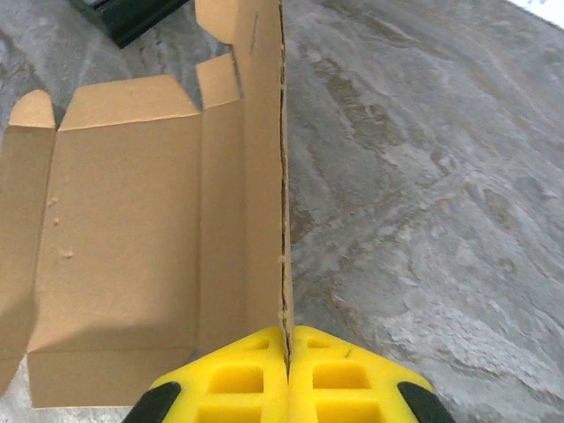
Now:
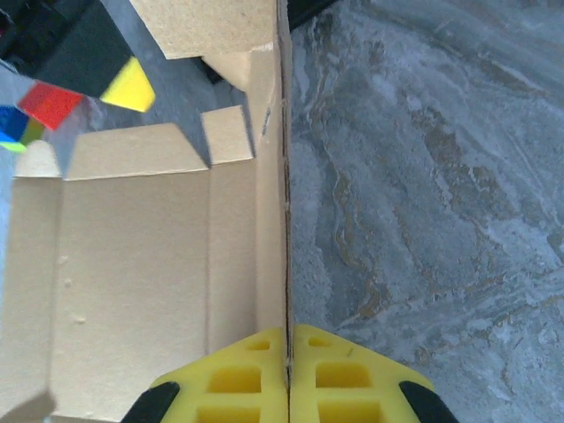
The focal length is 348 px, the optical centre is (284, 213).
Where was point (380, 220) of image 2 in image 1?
[297, 157]
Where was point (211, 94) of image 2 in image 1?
[120, 58]
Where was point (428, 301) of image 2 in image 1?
[345, 219]
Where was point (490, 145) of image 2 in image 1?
[380, 87]
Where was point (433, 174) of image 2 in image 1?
[337, 114]
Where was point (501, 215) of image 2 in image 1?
[394, 142]
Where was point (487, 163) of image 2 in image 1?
[379, 101]
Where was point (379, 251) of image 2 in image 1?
[299, 183]
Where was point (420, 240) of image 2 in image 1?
[333, 170]
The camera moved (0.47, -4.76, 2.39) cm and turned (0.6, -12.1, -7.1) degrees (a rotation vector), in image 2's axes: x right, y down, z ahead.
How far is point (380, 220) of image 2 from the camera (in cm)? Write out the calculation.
Match in image 1: (297, 157)
Lens distortion: small
Corrected for the turn = (297, 157) rotated by (-0.6, 12.1, 7.1) degrees = (379, 166)
Parallax in y = 166 - 220 = -54 px
Pixels from centre = 166 - 213 = -47 px
Depth = (focal length * move down - pixels from centre * move ahead) / parallax = (348 * (-4.76) - (-47) * 2.39) / (-54) = (-1656.48 - (-112.33)) / (-54) = -1544.15 / (-54) = 28.6 cm
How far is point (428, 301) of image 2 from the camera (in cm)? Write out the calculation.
Match in image 1: (345, 219)
Lens distortion: small
Corrected for the turn = (345, 219) rotated by (-0.6, 12.1, 7.1) degrees = (423, 236)
Parallax in y = 236 - 301 = -65 px
Pixels from centre = 236 - 213 = 23 px
Depth = (focal length * move down - pixels from centre * move ahead) / parallax = (348 * (-4.76) - 23 * 2.39) / (-65) = (-1656.48 - 54.97) / (-65) = -1711.45 / (-65) = 26.3 cm
